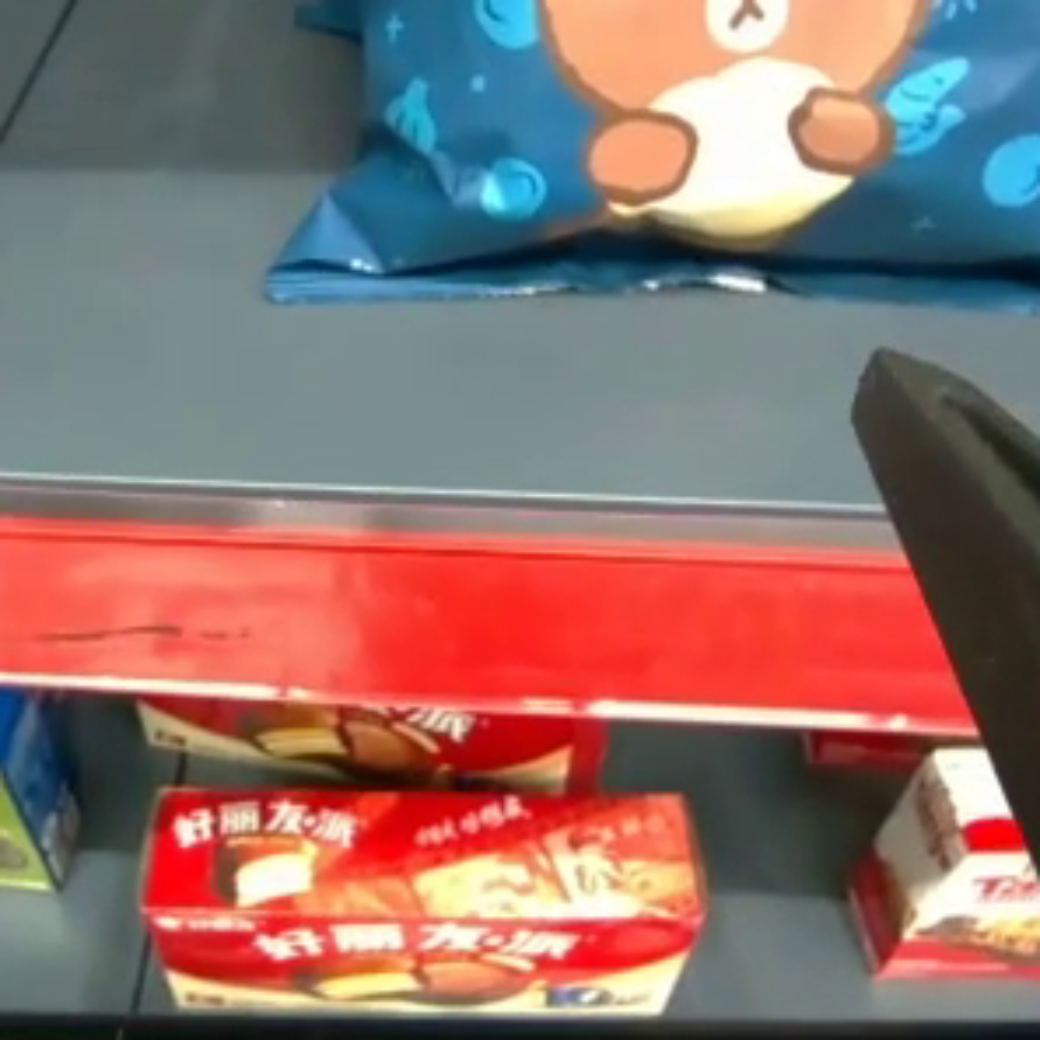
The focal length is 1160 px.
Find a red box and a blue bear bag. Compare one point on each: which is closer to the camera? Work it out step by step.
Red box: pixel (425, 901), depth ≈ 49.9 cm
Blue bear bag: pixel (712, 5), depth ≈ 26.5 cm
Comparison: 26.5 < 49.9
Answer: blue bear bag
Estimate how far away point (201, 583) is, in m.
0.256
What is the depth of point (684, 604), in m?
0.250
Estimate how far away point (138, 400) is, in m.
0.278
